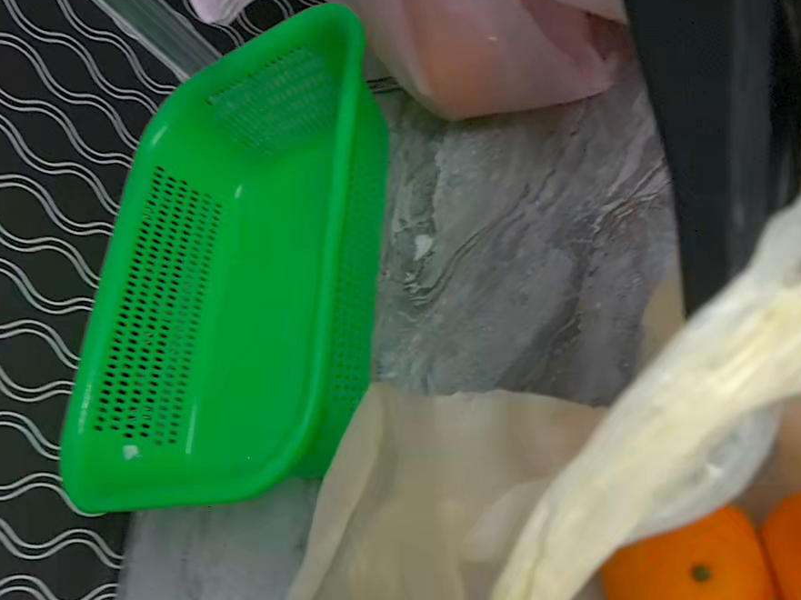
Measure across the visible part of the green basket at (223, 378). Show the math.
True size ≈ 37.1 cm
Edge pixels: (192, 504), (310, 9)
Apparent size = √((310 − 192)² + (504 − 9)²) = 509 px
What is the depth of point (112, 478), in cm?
47.5
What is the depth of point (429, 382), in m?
0.440
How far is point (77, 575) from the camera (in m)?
0.556
